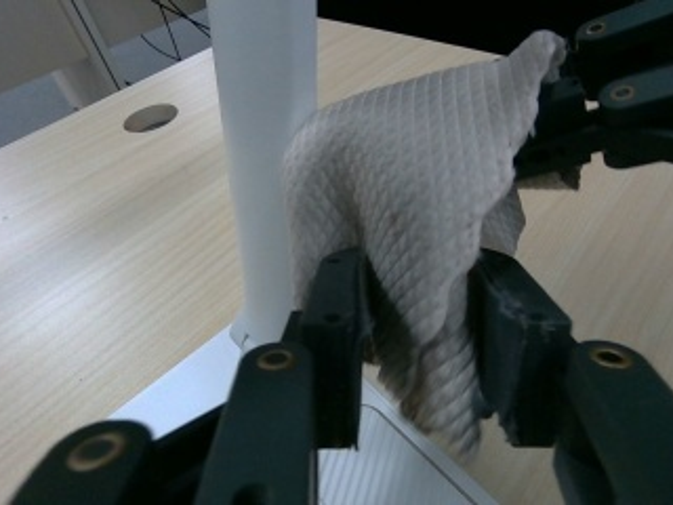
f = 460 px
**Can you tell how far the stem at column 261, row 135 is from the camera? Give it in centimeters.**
13.1

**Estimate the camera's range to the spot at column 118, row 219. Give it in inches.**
13.2

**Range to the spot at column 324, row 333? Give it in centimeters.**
7.3

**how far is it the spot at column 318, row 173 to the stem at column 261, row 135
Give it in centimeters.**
2.1

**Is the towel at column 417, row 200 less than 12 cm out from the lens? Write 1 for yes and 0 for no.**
1

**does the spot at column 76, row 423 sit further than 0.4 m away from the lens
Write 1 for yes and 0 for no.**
0

